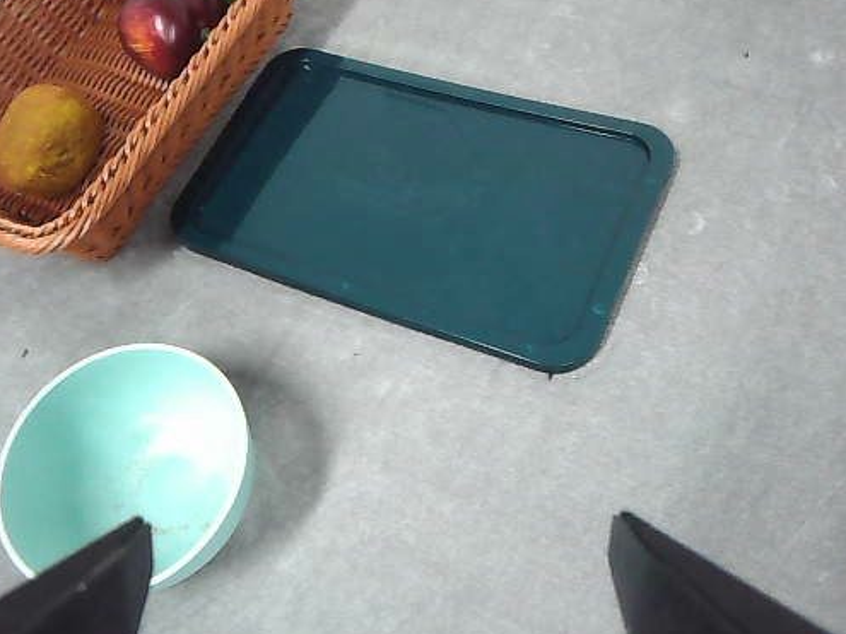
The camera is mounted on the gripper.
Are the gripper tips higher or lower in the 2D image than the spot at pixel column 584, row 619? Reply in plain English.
The gripper tips are higher in the 2D image.
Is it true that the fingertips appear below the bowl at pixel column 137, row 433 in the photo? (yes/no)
Yes.
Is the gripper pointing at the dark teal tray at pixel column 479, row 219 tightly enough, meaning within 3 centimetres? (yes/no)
no
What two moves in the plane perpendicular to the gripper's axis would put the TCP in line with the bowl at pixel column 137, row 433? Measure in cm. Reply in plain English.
To center the bowl at pixel column 137, row 433 on the tool axis, the gripper moves 13.0 centimetres to the left and 11.5 centimetres down.
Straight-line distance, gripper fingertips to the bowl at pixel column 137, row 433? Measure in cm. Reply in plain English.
The Euclidean distance from the gripper fingertips to the bowl at pixel column 137, row 433 is 31.5 centimetres.
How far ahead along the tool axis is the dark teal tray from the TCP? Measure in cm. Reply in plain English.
For the fingertips to be even with the dark teal tray, the arm must advance 32.8 centimetres.
